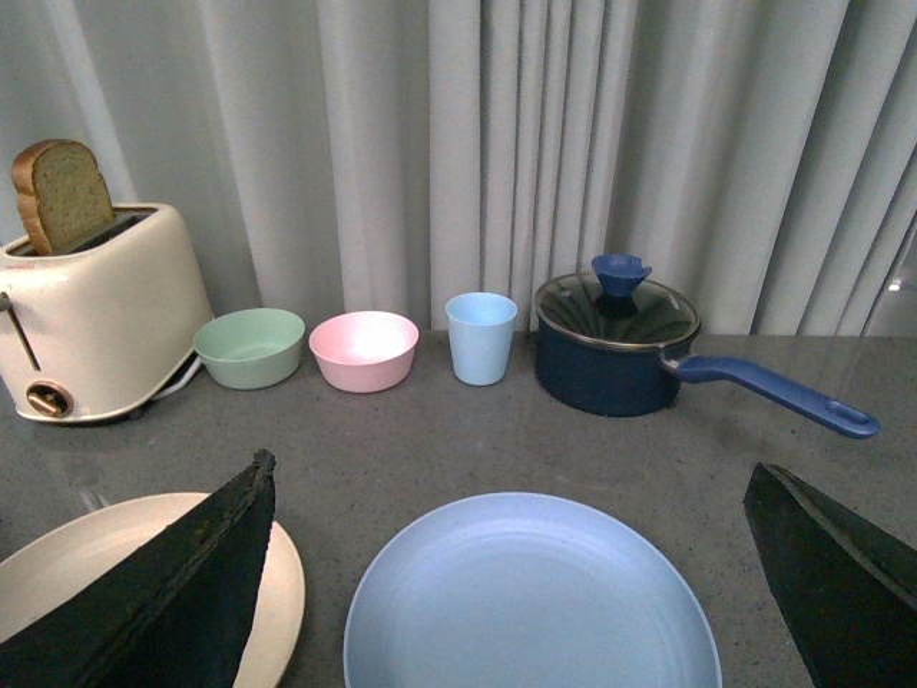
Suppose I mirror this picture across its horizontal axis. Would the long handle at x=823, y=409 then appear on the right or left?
right
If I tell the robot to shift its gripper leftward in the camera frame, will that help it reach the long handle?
no
